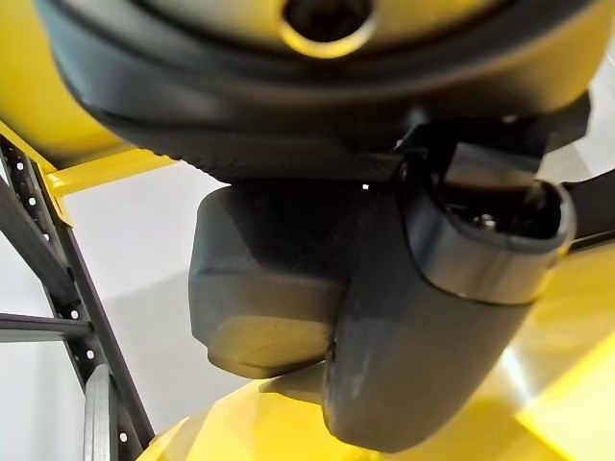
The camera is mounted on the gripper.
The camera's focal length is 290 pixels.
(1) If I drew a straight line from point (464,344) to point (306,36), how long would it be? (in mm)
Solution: 69mm
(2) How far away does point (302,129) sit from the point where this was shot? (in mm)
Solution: 57mm
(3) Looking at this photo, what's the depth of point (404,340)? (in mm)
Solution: 68mm
